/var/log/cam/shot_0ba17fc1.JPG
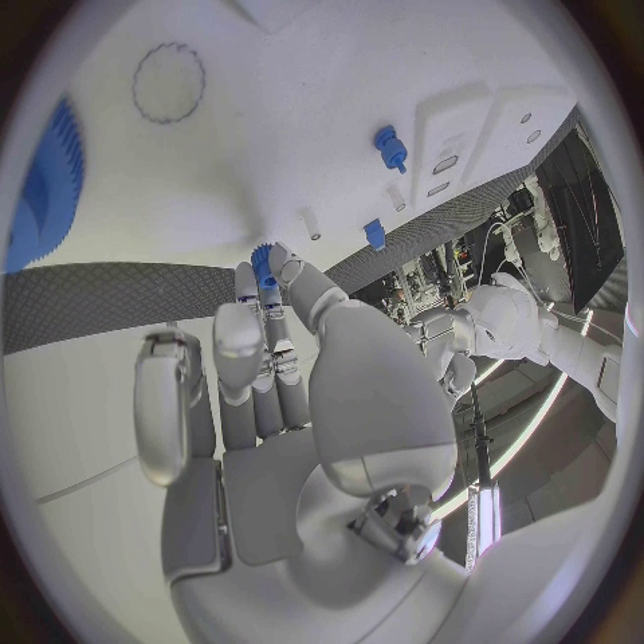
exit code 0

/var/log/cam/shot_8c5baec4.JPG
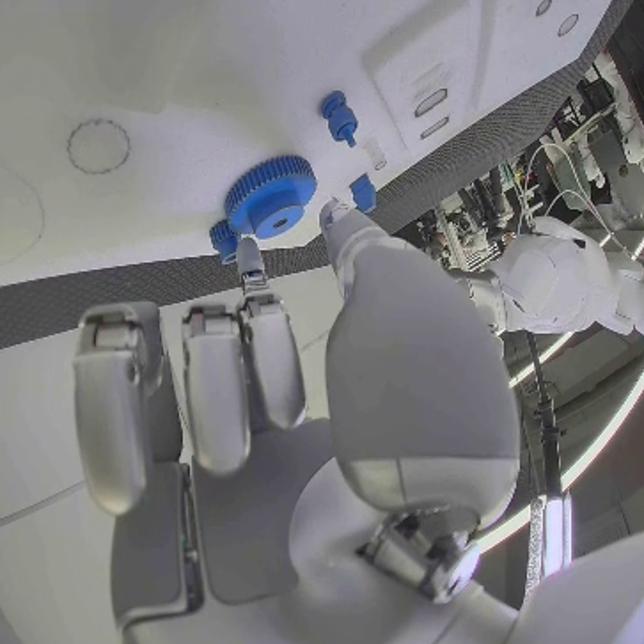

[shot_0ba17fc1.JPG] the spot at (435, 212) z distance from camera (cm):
22.4
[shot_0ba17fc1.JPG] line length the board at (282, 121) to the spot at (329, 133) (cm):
2.5
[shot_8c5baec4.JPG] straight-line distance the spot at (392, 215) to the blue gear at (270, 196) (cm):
35.3
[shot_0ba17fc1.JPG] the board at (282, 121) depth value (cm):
5.6
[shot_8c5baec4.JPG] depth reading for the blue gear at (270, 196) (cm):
12.8
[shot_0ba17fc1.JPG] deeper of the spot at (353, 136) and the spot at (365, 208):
spot at (365, 208)
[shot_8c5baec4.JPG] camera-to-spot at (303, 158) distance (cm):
13.1
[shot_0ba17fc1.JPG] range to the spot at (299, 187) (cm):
9.8
